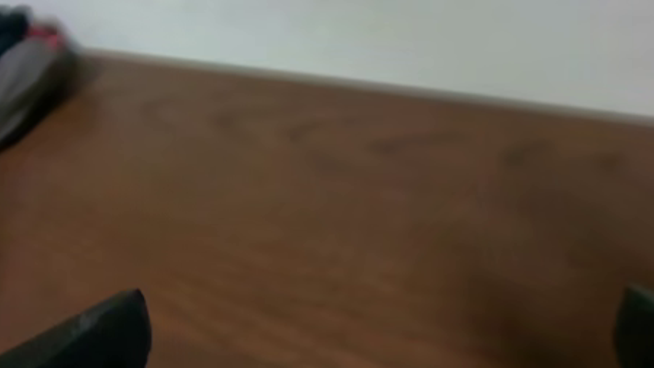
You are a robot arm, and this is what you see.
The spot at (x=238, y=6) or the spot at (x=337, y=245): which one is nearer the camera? the spot at (x=337, y=245)
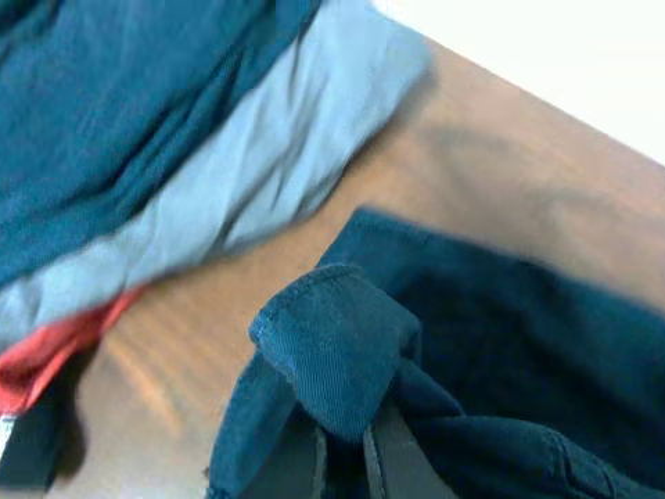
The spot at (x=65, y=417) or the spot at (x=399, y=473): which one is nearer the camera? the spot at (x=399, y=473)
